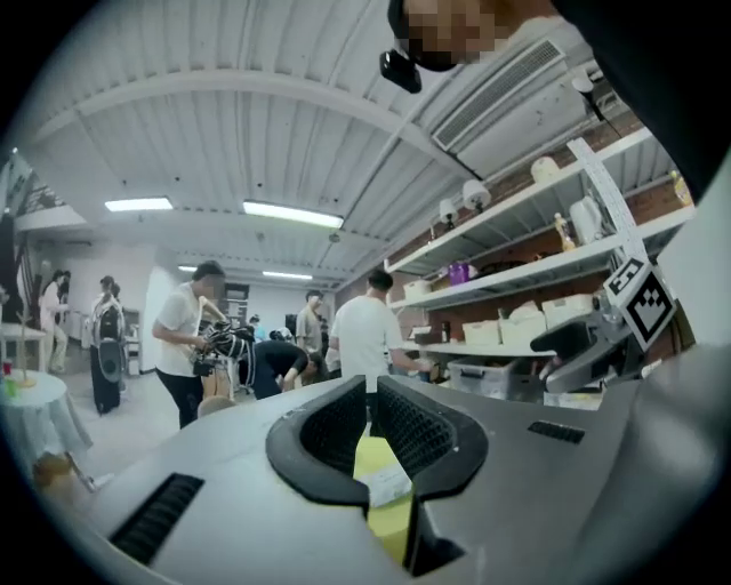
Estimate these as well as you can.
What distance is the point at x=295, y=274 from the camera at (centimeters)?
463.8 centimeters

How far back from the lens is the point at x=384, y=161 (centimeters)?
172.0 centimeters

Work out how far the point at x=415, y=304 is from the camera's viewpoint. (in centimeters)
177.5 centimeters

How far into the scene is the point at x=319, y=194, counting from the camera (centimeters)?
222.8 centimeters

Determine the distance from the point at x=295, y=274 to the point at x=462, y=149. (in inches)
181.1 inches

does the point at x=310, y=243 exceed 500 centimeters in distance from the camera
no

